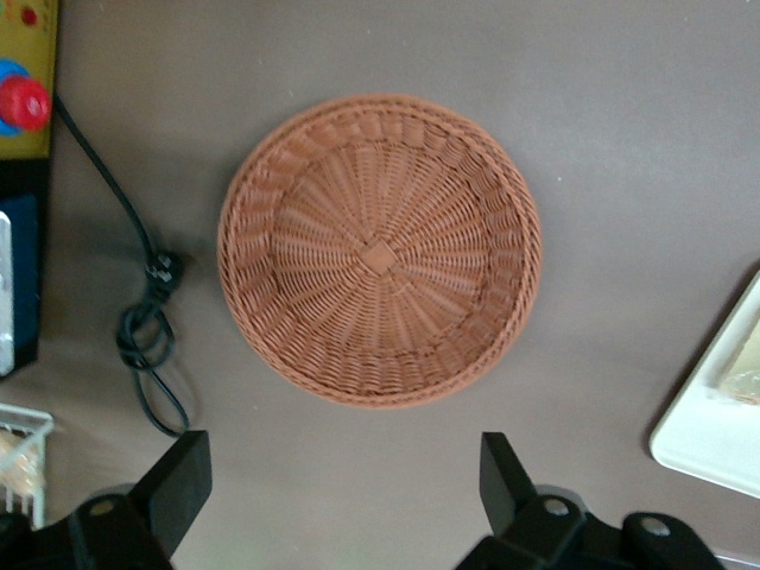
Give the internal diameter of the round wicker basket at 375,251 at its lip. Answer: 27.4 centimetres
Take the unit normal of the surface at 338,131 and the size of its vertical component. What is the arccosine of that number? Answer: 61°
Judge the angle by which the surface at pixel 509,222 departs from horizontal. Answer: 61°
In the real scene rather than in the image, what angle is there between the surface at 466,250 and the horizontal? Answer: 2°
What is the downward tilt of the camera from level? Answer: 73°
